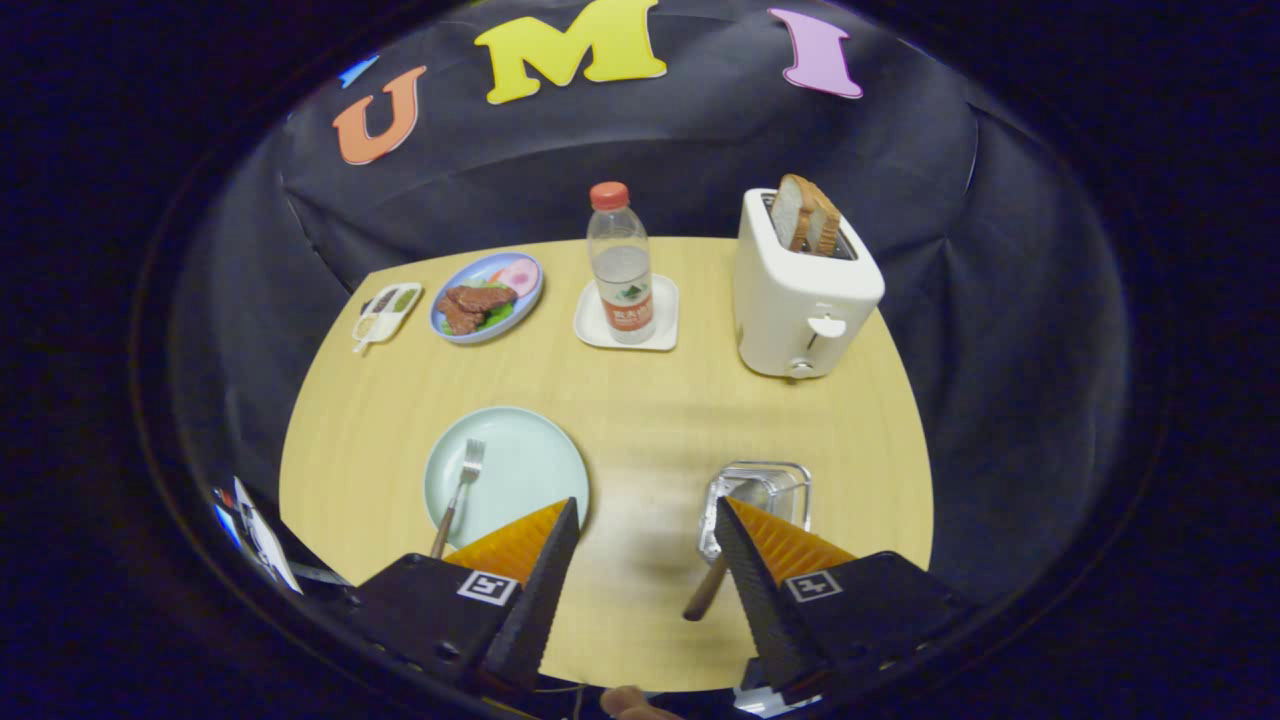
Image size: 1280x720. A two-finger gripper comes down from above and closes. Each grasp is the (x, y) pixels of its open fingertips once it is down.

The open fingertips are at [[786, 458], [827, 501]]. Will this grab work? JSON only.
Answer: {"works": false, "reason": "slips"}

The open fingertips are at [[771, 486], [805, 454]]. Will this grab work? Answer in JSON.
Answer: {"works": true}

